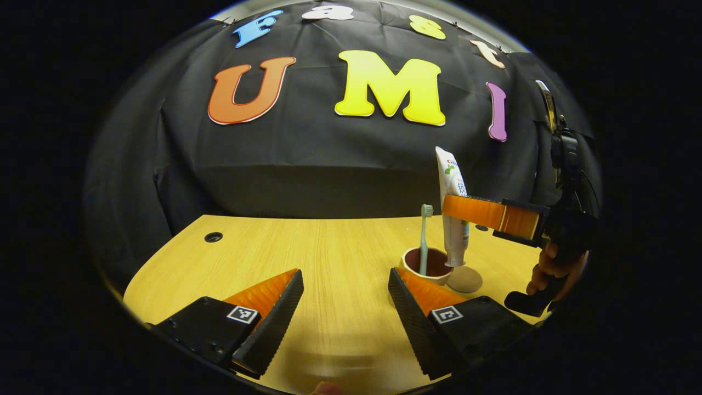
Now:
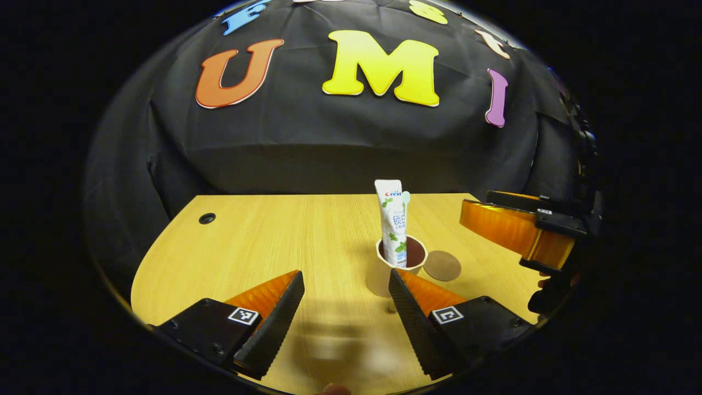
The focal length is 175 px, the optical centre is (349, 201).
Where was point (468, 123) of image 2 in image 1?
[473, 140]
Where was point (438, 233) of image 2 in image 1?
hidden
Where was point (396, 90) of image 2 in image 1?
[404, 110]
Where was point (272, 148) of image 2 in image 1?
[285, 169]
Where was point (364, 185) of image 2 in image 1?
[378, 209]
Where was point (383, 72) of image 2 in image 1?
[391, 93]
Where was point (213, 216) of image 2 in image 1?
[219, 235]
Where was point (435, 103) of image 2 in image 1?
[442, 122]
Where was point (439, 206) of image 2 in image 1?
hidden
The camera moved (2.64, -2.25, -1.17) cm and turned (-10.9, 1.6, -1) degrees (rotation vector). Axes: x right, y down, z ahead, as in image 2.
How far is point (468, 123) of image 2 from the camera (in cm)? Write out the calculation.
Match in image 1: (473, 140)
Lens distortion: too large to triangulate
Estimated depth ≈ 47.6 cm
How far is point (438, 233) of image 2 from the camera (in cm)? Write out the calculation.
Match in image 1: hidden, so can't triangulate
Estimated depth ≈ 43.0 cm
